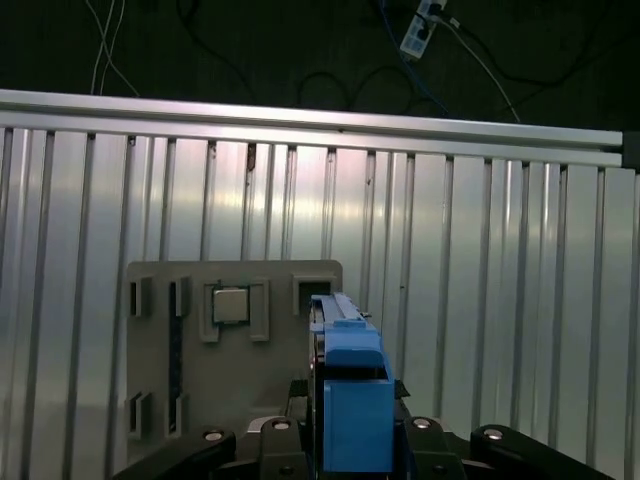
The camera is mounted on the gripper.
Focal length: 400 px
Input: Tell me how far into the scene the square chip near <231, 305> sits, measured from the camera.
Output: 37.4 cm
Input: Farther one, point <90, 195> or point <502, 46>?
Output: point <502, 46>
Input: Tell me the distance from the viewpoint to point <343, 275>.
Output: 39.5 cm
Input: Which is closer to the camera if you compare point <97, 319> and point <357, 84>?
Output: point <97, 319>
